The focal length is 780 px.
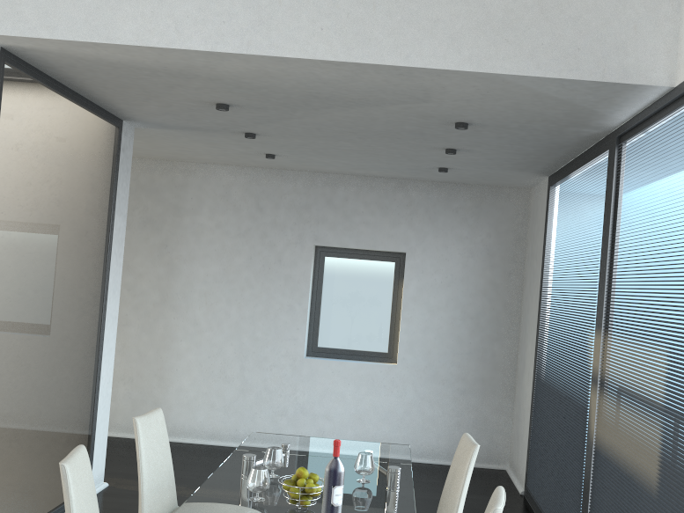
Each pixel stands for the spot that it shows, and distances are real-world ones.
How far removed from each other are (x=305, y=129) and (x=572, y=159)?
1968 millimetres

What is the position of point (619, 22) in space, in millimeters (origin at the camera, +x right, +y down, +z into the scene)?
(1294, -1093, 3596)

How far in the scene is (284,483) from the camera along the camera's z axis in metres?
3.17

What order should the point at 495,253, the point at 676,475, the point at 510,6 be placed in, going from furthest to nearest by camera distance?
the point at 495,253, the point at 510,6, the point at 676,475

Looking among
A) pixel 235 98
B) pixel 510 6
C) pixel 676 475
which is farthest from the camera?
pixel 235 98

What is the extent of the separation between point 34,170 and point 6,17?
0.94 metres

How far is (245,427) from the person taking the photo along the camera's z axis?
24.8 feet

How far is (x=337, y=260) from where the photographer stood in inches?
306

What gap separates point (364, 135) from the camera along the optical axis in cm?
548

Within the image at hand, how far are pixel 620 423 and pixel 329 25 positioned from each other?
247 cm

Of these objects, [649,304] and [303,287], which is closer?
[649,304]

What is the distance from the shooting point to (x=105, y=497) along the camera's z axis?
563 centimetres

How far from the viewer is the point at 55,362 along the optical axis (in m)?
4.93

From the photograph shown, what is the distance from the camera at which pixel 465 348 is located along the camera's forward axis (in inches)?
293

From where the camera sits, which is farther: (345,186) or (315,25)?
(345,186)

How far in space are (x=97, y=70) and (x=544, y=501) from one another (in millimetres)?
4167

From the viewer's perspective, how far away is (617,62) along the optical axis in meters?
3.59

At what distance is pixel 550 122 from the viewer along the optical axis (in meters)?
4.54

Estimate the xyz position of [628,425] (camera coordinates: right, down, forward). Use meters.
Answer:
(1.43, 0.84, 3.81)

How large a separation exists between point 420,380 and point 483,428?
758 millimetres

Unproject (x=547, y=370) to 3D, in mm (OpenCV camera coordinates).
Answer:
(1591, 881, 5967)

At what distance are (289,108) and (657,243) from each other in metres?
2.32

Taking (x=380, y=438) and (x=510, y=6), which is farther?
(x=380, y=438)
